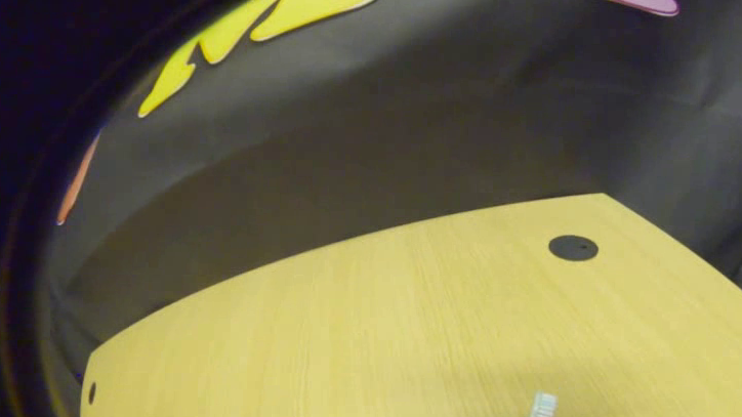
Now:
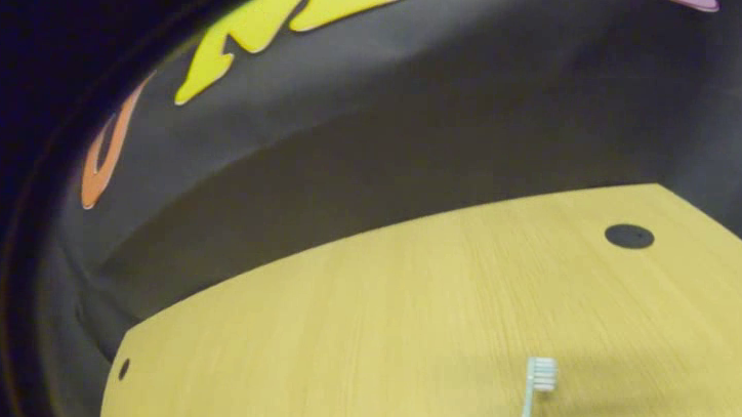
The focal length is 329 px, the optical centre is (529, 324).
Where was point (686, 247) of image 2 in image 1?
[630, 257]
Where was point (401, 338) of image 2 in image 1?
[348, 358]
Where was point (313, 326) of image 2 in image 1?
[263, 347]
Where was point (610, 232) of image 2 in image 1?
[554, 244]
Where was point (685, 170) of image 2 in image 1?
[629, 179]
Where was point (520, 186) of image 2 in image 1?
[464, 200]
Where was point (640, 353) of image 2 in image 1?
[585, 365]
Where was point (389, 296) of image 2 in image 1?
[336, 315]
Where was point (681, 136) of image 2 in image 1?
[626, 146]
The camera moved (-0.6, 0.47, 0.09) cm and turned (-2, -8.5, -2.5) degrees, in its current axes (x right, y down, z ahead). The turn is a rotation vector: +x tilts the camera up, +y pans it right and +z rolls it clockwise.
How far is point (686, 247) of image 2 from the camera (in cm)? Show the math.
Same point in image 1: (630, 257)
Lens distortion: too large to triangulate
Depth ≈ 34.3 cm
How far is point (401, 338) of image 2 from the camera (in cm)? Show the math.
Same point in image 1: (348, 358)
Lens distortion: too large to triangulate
Depth ≈ 27.6 cm
